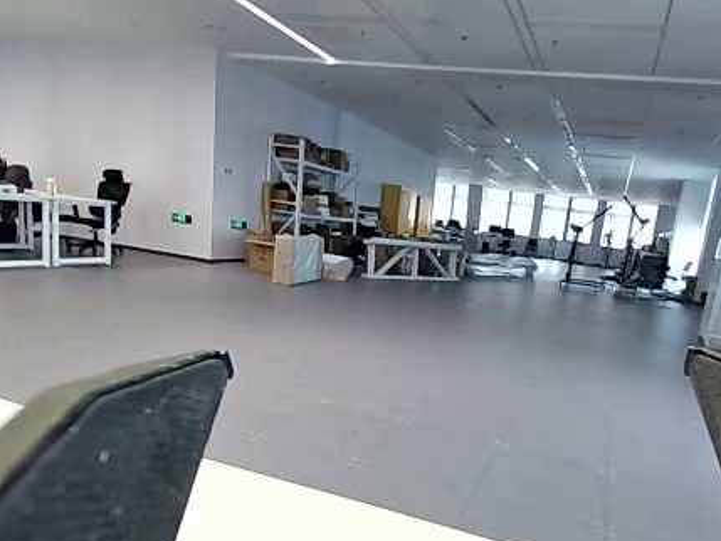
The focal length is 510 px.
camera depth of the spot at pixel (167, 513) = 8.4 cm.
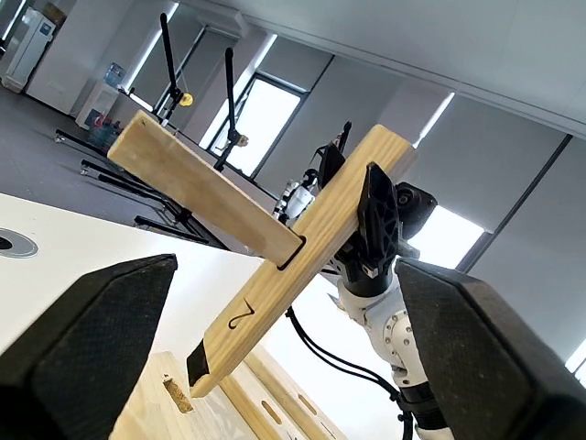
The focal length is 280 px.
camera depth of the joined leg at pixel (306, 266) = 18.7 cm.
